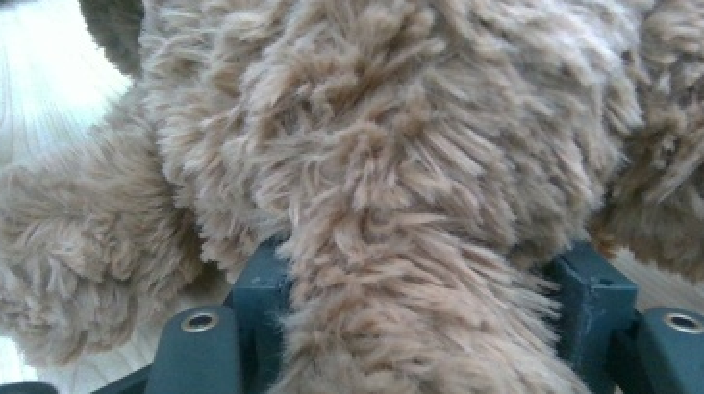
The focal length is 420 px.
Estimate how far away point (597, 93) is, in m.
0.071
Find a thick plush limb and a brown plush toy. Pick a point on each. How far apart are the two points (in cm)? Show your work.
Thick plush limb: at (85, 246), depth ≈ 10.1 cm
Brown plush toy: at (433, 131), depth ≈ 7.4 cm
Offset across the image ≈ 8.4 cm
Depth offset = 10.1 − 7.4 = 2.7 cm
Distance = √(offset across the image² + depth offset²) = √(8.4² + 2.7²) = 8.8 cm
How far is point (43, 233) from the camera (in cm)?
9.9
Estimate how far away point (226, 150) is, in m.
0.089
